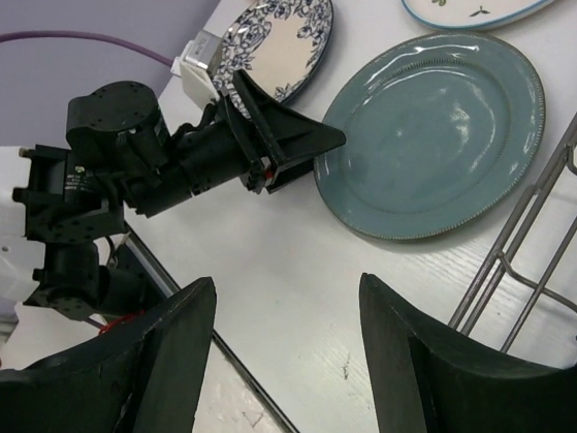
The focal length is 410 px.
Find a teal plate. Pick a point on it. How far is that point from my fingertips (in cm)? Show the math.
Where the fingertips would meet: pixel (286, 283), depth ≈ 14.9 cm
Teal plate: pixel (440, 118), depth ≈ 39.3 cm
Ahead = object depth - fingertip depth = 39.3 - 14.9 = 24.4 cm
Right of the fingertips ≈ 14.0 cm
Down from the fingertips ≈ -12.7 cm
Straight-line distance = sqrt(ahead^2 + right^2 + down^2) = sqrt(24.4^2 + 14.0^2 + (-12.7)^2) = 30.9 cm
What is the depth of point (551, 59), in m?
0.356
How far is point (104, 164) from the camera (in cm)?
32.7
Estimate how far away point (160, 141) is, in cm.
32.5
